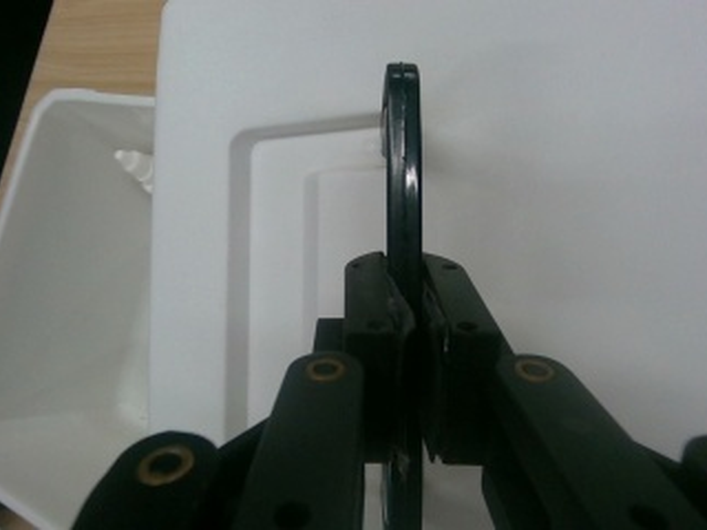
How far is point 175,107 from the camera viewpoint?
16.8 centimetres

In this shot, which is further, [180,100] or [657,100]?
[180,100]

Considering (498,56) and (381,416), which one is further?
(498,56)

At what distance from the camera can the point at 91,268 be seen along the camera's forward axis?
0.361 m

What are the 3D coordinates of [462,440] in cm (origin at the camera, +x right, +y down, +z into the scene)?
(1.7, 2.8, 7.6)

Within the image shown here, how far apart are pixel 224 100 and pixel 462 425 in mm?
135

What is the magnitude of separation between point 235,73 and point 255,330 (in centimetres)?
8.7

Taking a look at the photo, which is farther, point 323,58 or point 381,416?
point 323,58

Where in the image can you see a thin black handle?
(401, 166)

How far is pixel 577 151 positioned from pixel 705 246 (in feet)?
0.138

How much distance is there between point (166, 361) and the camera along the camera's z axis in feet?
0.542

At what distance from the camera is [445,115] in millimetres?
151

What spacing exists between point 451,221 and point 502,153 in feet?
0.087

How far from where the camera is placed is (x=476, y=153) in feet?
0.491

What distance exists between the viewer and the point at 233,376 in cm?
16.0

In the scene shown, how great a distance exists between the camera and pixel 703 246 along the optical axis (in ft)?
0.415

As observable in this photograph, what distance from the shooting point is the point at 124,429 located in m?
0.392

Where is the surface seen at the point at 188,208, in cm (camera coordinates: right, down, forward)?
(-5.6, -1.9, 16.6)
